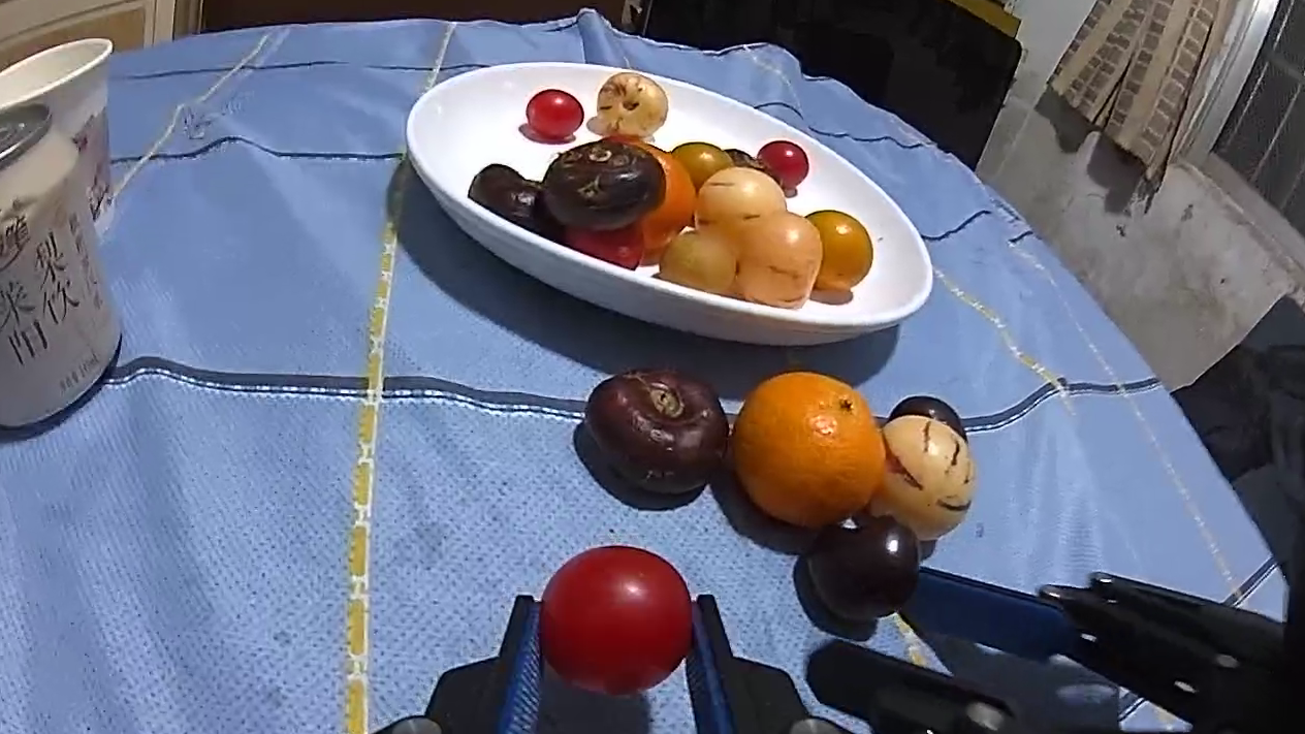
1. Real-world size check: the dark fruit at column 659, row 429 or the red tomato at column 618, row 607, which is smaller?
the red tomato
2. If the red tomato at column 618, row 607 stays put, does the white fruit plate at column 469, row 122 need a nudge closer to the camera or farther from the camera to meet it?
closer
3. Does moving the dark fruit at column 659, row 429 to where the white fruit plate at column 469, row 122 is mean moving it farther from the camera or closer to the camera?
farther
4. Relative to the dark fruit at column 659, row 429, is the red tomato at column 618, row 607 up or down in the image?
down
5. Given the white fruit plate at column 469, row 122, is the red tomato at column 618, row 607 down or up from it in the picture?
down
